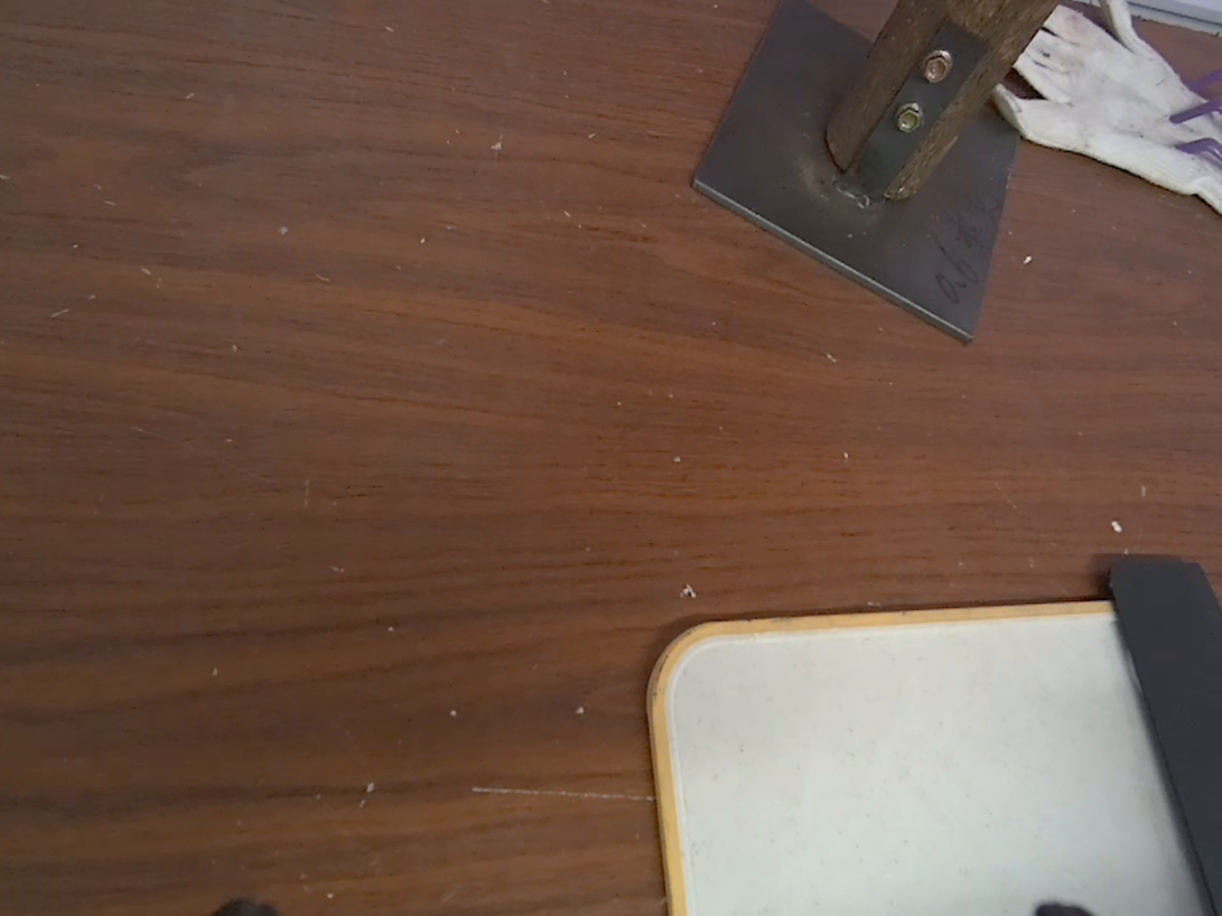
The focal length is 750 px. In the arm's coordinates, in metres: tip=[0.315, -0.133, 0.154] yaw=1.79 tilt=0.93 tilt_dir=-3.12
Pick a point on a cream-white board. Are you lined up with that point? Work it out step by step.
Cream-white board: pixel (907, 768)
Going straight down, the gripper lands at: (528, 874)
Offset right in the picture ~ 0.125 m
Offset up in the picture ~ 0.028 m
Picture right, in the arm's axes = (cos(yaw), sin(yaw)) = (cos(1.79), sin(1.79)) = (-0.217, 0.976)
Picture up, in the arm's axes = (-sin(yaw), cos(yaw)) = (-0.976, -0.217)
Move = offset right * picture right + offset up * picture up = 0.125 * (-0.217, 0.976) + 0.028 * (-0.976, -0.217) = (-0.054, 0.116) m
Target = tip + move = (0.315, -0.133) + (-0.054, 0.116) = (0.261, -0.017) m
Length of the move = sqrt((-0.054)**2 + 0.116**2) = 0.128 m
Lined up (within 0.02 m)? 0.128 >= 0.02, so no
